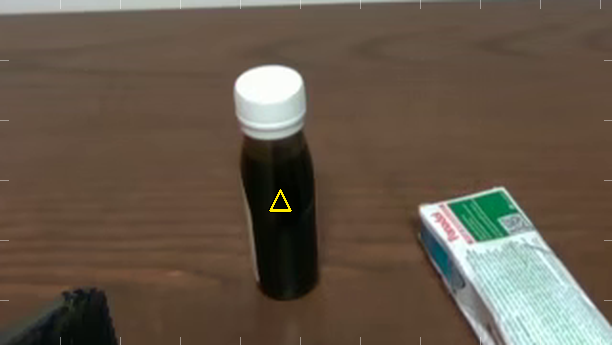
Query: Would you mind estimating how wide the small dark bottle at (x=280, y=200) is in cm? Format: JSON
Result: {"value_cm": 3.0}
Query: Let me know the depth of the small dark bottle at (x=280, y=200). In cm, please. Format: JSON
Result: {"value_cm": 27.3}
